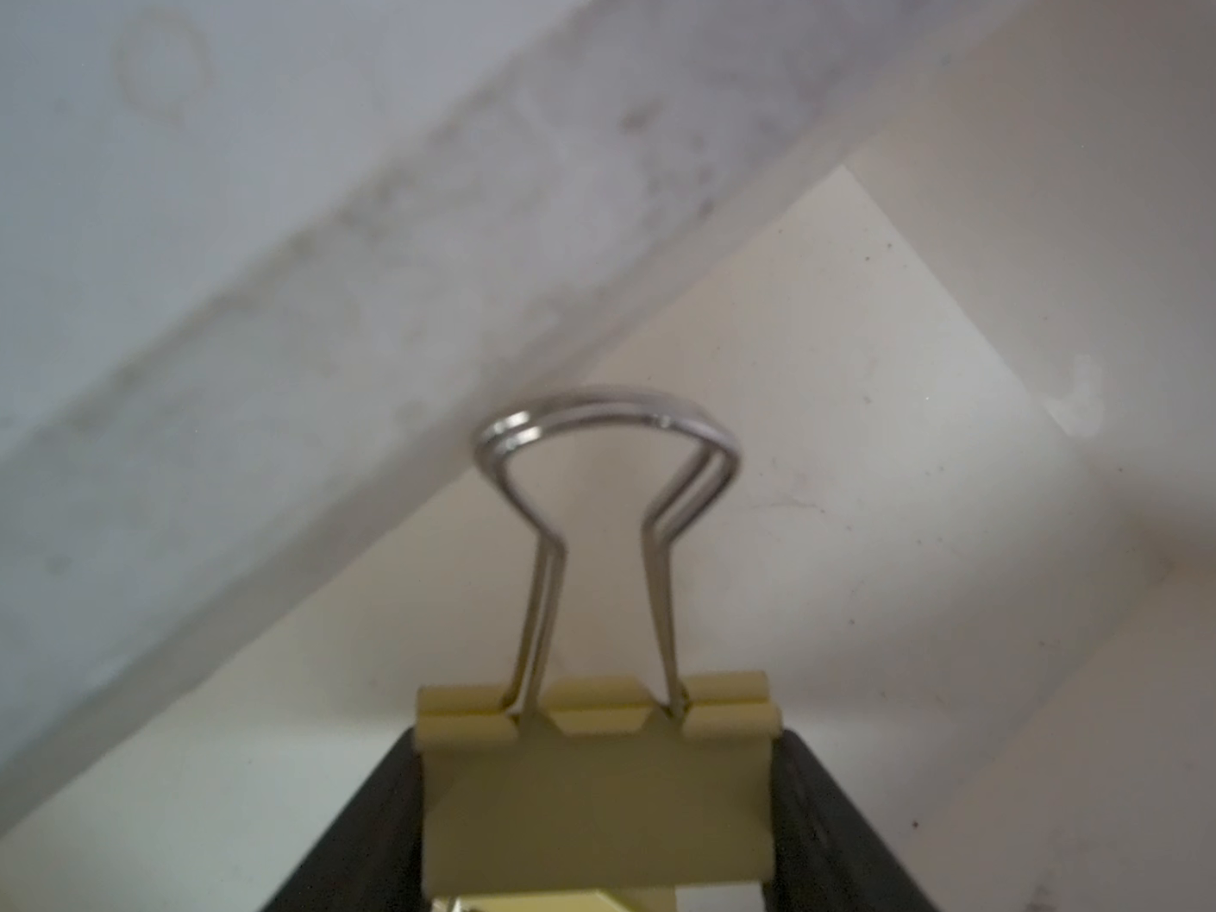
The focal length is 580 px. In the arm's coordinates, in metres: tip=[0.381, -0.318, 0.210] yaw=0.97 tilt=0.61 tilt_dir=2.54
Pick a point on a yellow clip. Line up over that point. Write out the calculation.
Yellow clip: pixel (591, 819)
Where the gripper would land: (608, 760)
Error right in the picture ≈ -0.002 m
Error up in the picture ≈ -0.005 m
Picture right, in the arm's axes = (cos(yaw), sin(yaw)) = (cos(0.97), sin(0.97)) = (0.565, 0.825)
Picture up, in the arm's axes = (-sin(yaw), cos(yaw)) = (-0.825, 0.565)
Move = error right × picture right + error up × picture up = -0.002 × (0.565, 0.825) + (-0.005) × (-0.825, 0.565) = (0.003, -0.004) m
Goal = tip + move = (0.381, -0.318) + (0.003, -0.004) = (0.384, -0.322) m
Length of the move = √(0.003² + (-0.004)²) = 0.005 m
Lined up before the move (within 0.02 m)? 0.005 < 0.02, so yes
